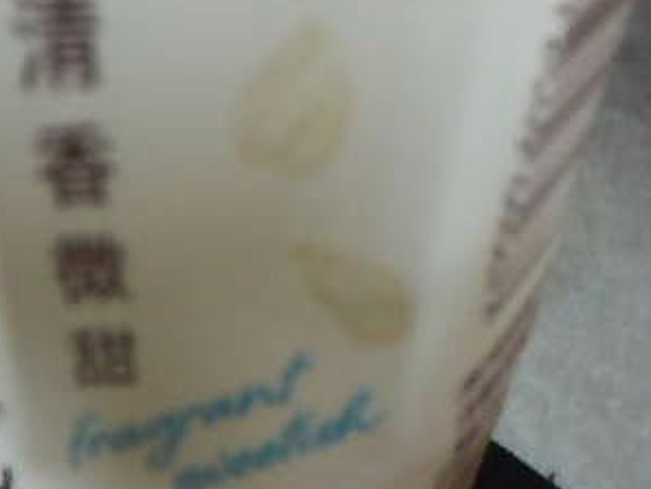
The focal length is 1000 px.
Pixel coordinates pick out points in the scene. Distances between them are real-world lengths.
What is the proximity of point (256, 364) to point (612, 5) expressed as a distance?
3.1 centimetres

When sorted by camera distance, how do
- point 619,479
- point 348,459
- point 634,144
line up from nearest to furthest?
point 348,459 → point 634,144 → point 619,479

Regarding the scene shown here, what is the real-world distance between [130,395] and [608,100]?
0.673 ft

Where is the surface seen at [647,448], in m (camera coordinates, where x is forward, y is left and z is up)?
(0.268, -0.080, -0.051)

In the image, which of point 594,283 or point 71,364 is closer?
point 71,364

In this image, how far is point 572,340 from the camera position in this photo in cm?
27.4

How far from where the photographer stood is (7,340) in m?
0.06

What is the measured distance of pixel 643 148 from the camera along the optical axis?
247 millimetres

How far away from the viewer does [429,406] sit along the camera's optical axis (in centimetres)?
7.3

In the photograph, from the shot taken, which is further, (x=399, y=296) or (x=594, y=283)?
(x=594, y=283)

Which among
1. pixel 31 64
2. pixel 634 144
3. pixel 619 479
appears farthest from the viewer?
pixel 619 479

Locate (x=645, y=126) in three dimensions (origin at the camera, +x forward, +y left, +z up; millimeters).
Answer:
(245, -74, 28)

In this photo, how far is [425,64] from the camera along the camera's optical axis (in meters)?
0.06

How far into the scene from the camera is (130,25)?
4.9cm

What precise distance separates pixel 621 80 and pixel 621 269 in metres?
0.05

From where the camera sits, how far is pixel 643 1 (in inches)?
9.37

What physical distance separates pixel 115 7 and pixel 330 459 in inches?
1.46

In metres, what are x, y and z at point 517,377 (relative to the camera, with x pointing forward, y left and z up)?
(0.289, -0.053, -0.037)

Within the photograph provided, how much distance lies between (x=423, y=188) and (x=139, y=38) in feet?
0.07

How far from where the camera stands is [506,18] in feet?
0.18

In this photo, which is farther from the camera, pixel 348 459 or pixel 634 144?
pixel 634 144

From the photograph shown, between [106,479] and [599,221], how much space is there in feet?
0.68

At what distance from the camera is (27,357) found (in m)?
0.06
